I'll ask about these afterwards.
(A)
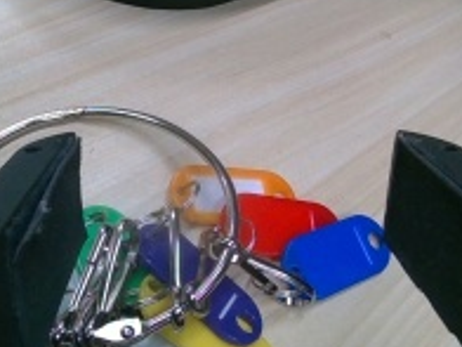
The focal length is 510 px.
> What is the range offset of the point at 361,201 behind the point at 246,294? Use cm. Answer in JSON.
{"estimate_cm": 4.2}
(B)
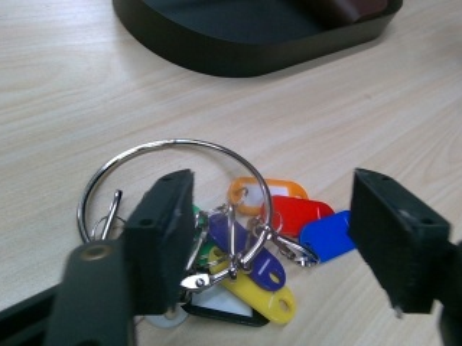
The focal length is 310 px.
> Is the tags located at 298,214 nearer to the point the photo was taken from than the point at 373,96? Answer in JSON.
{"estimate": true}
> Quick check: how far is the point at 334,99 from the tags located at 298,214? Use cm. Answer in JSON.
{"estimate_cm": 11.6}
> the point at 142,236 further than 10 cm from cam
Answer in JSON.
{"estimate": false}
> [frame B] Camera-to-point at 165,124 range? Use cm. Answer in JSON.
{"estimate_cm": 18.6}
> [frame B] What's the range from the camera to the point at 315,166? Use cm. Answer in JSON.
{"estimate_cm": 20.1}
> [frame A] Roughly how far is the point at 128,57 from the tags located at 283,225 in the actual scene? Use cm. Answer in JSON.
{"estimate_cm": 9.0}
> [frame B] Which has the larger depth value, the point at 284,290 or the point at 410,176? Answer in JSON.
{"estimate": "point at 410,176"}
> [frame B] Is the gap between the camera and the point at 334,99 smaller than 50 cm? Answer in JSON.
{"estimate": true}
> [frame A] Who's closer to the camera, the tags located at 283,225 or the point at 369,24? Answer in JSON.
{"estimate": "tags located at 283,225"}
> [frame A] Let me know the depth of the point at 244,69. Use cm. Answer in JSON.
{"estimate_cm": 22.2}
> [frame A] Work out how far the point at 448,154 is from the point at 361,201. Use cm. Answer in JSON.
{"estimate_cm": 11.8}
